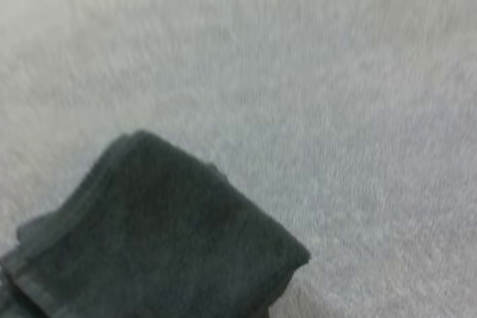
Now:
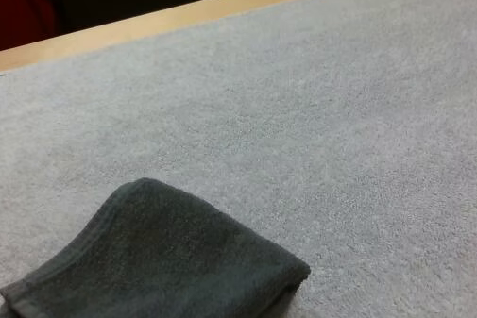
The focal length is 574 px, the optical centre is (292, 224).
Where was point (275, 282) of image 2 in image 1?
[278, 276]
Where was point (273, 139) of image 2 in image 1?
[270, 64]
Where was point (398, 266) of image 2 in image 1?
[392, 240]
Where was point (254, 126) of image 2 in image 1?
[249, 43]
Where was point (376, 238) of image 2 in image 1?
[373, 205]
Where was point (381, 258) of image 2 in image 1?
[376, 229]
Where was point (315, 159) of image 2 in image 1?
[315, 98]
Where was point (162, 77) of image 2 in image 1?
out of view
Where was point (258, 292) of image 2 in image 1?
[262, 288]
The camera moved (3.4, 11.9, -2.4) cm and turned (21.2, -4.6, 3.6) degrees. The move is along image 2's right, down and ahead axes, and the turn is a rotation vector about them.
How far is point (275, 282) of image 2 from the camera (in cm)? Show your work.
Match in image 1: (278, 276)
Lens distortion: small
Without the rotation = (278, 276) rotated by (-21.2, 4.6, -3.6) degrees = (337, 508)
Parallax in y = 508 - 282 = 226 px
Pixels from centre = 508 - 224 = 284 px
Depth = (focal length × move down - pixels from centre × move ahead) / parallax = (574 × 11.9 - 284 × (-2.4)) / 226 = (6830.6 - (-681.6)) / 226 = 7512.2 / 226 = 33.2 cm
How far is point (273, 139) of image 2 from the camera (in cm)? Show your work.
Match in image 1: (270, 64)
Lens distortion: small
Without the rotation = (270, 64) rotated by (-21.2, 4.6, -3.6) degrees = (313, 281)
Parallax in y = 281 - 139 = 142 px
Pixels from centre = 281 - 224 = 57 px
Depth = (focal length × move down - pixels from centre × move ahead) / parallax = (574 × 11.9 - 57 × (-2.4)) / 142 = (6830.6 - (-136.8)) / 142 = 6967.4 / 142 = 49.1 cm
